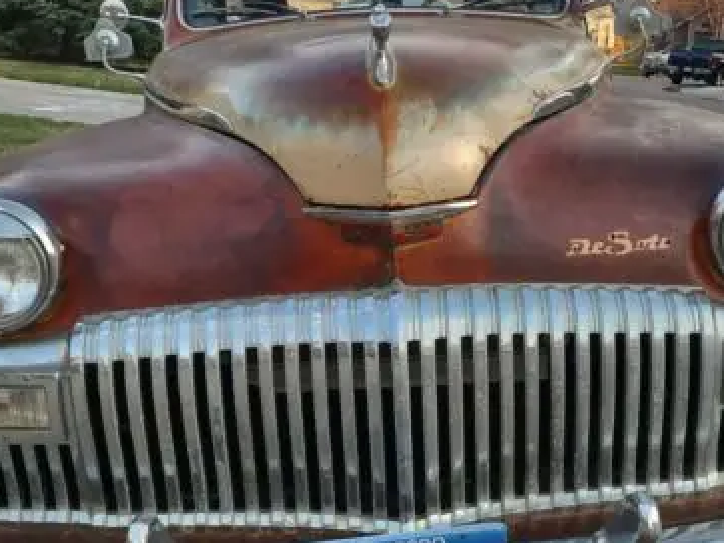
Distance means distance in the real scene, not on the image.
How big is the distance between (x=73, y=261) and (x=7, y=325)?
176 millimetres

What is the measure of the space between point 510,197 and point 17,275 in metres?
1.01

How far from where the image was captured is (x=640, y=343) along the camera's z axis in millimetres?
1865

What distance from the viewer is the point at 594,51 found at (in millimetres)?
2903

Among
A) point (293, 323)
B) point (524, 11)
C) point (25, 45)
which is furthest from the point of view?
point (25, 45)

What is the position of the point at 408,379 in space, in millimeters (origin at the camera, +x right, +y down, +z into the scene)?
(90, 207, 1820)

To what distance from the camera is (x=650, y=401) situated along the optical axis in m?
1.89

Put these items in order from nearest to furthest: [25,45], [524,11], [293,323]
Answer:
[293,323] < [524,11] < [25,45]

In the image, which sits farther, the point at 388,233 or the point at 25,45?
the point at 25,45

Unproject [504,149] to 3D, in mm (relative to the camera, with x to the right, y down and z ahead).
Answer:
(312, -268, 2054)

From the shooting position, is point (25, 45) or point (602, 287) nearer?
point (602, 287)

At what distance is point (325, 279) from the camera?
192 cm

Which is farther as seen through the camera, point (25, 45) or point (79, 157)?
point (25, 45)

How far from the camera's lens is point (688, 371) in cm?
189

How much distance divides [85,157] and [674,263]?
1336 mm

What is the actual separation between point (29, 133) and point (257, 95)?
8935 mm

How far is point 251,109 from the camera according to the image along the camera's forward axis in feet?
7.17

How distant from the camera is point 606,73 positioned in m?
2.86

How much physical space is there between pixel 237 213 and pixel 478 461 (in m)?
0.71

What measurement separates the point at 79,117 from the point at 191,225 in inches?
439

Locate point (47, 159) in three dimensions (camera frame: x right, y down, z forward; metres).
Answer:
(-0.71, -0.26, 2.22)

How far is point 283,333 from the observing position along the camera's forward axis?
6.03 ft

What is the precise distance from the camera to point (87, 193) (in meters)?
2.05
